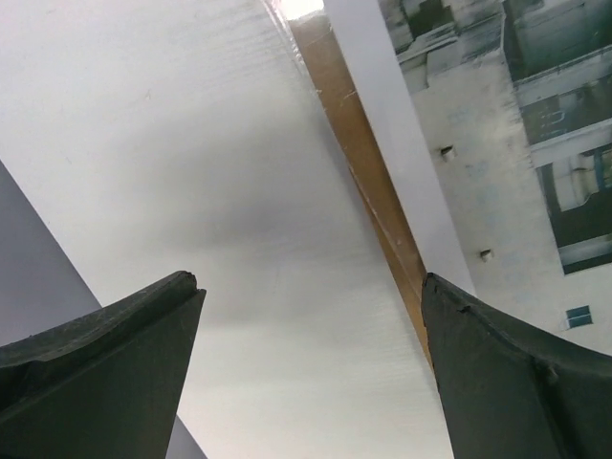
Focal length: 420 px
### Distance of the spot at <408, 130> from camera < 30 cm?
yes

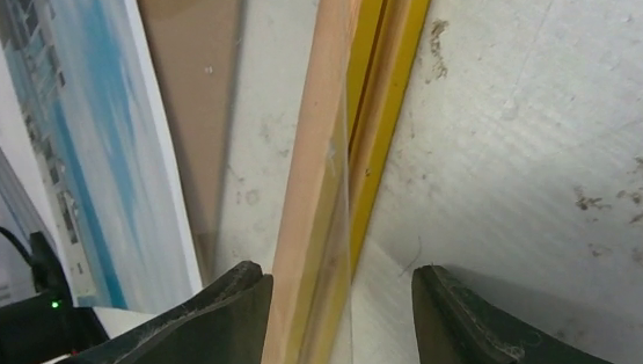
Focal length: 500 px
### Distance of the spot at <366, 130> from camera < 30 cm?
yes

